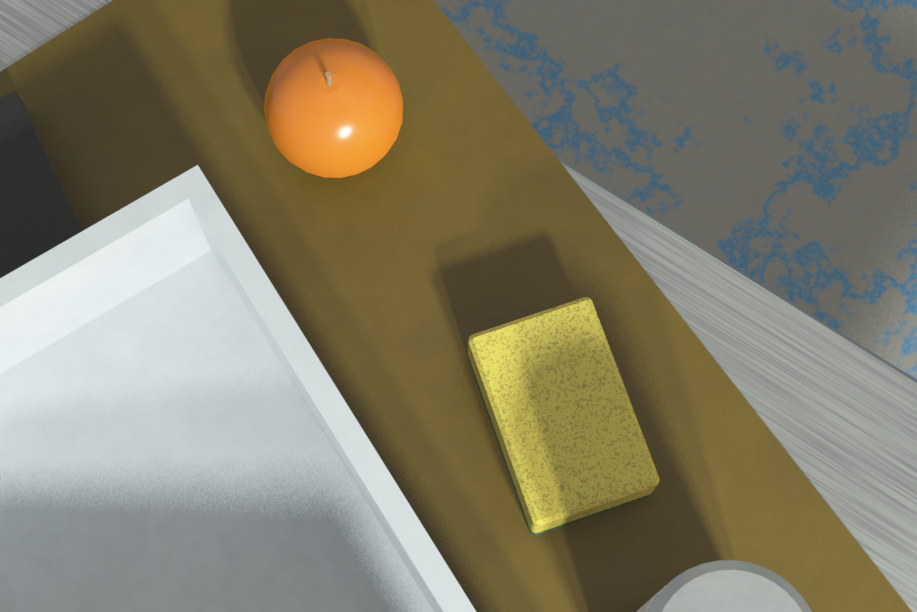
The distance from the sponge located at [562, 416] to pixel [591, 319] is 1.7 inches.
The sponge located at [562, 416] lies at roughly 28.7 inches from the camera.
Pixel [591, 319] sits 29.2 inches from the camera.
Pixel [562, 45] sits deeper in the scene than pixel [248, 254], by 32.6 inches.
The vector from pixel [261, 528] to pixel [142, 480] has a length of 2.2 inches.
As far as I can tell, pixel [616, 497] is 28.4 inches from the camera.
Pixel [142, 480] lies at roughly 29.6 inches from the camera.
